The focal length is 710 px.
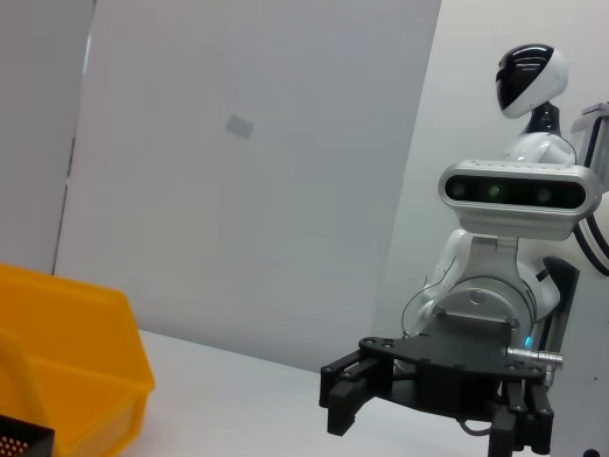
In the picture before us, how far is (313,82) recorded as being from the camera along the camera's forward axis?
2.707ft

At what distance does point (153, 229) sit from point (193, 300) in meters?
0.099

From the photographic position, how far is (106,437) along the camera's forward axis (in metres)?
0.442

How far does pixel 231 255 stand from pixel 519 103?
4.775ft

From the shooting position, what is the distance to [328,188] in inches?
32.89

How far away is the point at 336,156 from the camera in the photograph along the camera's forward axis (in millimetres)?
831

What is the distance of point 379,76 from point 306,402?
14.75 inches

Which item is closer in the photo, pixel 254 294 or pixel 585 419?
pixel 254 294

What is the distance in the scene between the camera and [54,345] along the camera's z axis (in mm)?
503

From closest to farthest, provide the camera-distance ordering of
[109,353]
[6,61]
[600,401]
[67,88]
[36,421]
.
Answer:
[36,421]
[109,353]
[6,61]
[67,88]
[600,401]

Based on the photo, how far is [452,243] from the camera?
2.069m

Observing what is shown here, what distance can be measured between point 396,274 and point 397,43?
1.795 meters

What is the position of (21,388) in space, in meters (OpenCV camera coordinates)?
(-0.150, 0.085, 0.374)

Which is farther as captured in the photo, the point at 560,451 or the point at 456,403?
the point at 560,451

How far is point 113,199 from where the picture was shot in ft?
2.823

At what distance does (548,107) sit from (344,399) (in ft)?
6.158

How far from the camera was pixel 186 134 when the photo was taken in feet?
2.770

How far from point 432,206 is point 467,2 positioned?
69.7cm

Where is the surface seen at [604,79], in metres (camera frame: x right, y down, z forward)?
(0.998, -0.495, 2.425)

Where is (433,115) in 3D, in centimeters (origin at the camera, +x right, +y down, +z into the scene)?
(44.7, -39.1, 249.6)

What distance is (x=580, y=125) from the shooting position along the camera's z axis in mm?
2101

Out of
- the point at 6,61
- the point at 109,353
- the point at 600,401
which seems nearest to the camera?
the point at 109,353
